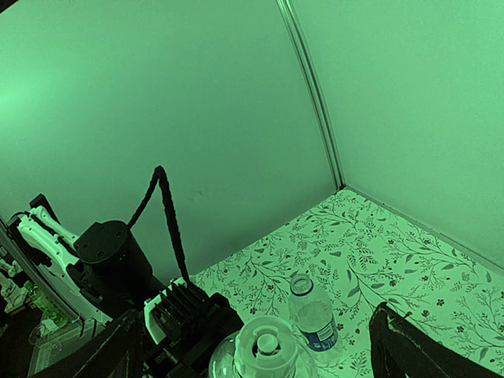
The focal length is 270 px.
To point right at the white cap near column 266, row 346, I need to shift 0.5cm to the right and 3.0cm down.
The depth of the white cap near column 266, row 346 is 11.3cm.
